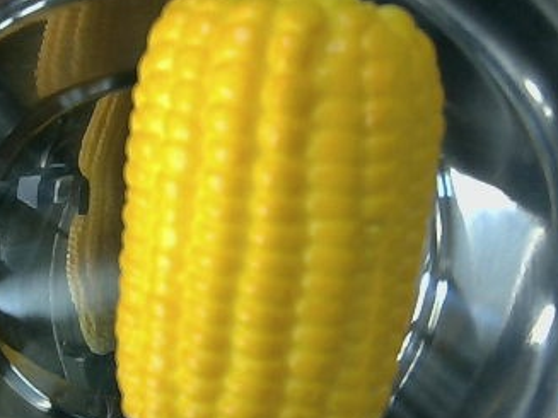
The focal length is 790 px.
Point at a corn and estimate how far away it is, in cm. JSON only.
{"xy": [285, 130], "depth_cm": 11.4}
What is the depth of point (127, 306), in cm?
13.2
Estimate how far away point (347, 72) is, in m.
0.114
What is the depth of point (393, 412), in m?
0.241
